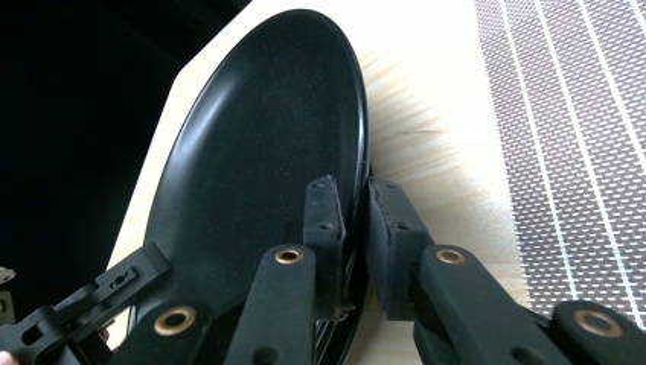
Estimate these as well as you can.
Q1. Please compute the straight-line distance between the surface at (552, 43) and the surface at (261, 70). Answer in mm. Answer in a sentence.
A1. The surface at (552, 43) and the surface at (261, 70) sit about 160 mm from each other.

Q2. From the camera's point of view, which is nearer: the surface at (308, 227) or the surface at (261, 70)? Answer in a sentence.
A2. The surface at (308, 227) and the surface at (261, 70) differ in depth, and the closer of them is the surface at (308, 227).

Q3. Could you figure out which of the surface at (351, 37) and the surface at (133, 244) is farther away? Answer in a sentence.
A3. Given the surface at (351, 37) and the surface at (133, 244), the farther one from the lens is the surface at (133, 244).

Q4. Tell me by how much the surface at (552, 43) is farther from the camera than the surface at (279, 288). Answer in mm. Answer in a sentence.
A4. Subtracting the depth of the surface at (279, 288) from that of the surface at (552, 43) gives 74 mm.

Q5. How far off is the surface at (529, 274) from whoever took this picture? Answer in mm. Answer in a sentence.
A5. The camera sees the surface at (529, 274) at a depth of 113 mm.

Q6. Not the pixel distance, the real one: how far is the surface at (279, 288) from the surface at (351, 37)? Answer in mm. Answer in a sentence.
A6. The distance of the surface at (279, 288) from the surface at (351, 37) is about 224 mm.

